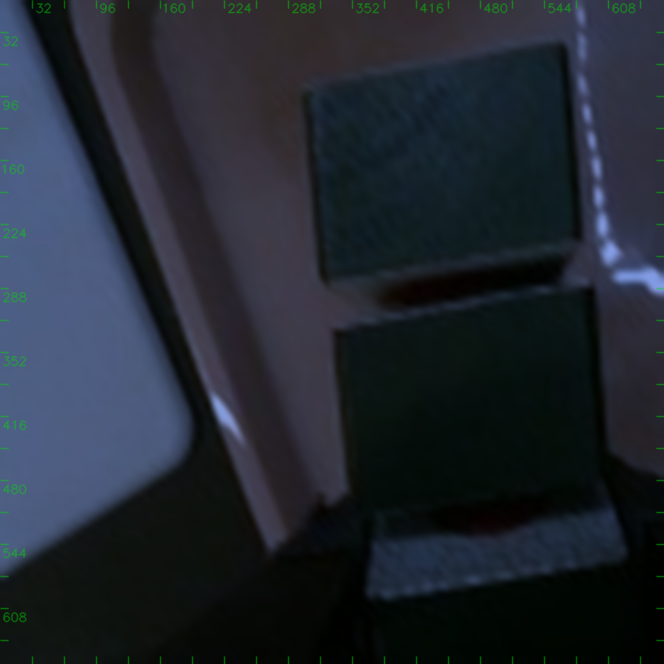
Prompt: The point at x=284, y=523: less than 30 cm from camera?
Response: Yes

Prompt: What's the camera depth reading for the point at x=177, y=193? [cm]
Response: About 21.2 cm

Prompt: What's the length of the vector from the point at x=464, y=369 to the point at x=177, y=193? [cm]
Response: About 12.4 cm

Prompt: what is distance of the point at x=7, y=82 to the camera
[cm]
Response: About 22.4 cm

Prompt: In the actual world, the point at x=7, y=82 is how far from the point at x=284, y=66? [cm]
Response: About 7.1 cm

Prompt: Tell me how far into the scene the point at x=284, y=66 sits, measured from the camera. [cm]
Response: About 20.9 cm

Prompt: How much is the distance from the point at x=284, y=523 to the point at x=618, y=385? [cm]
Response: About 9.0 cm

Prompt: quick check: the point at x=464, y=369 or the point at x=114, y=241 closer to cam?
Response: The point at x=464, y=369

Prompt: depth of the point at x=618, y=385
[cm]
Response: About 20.0 cm

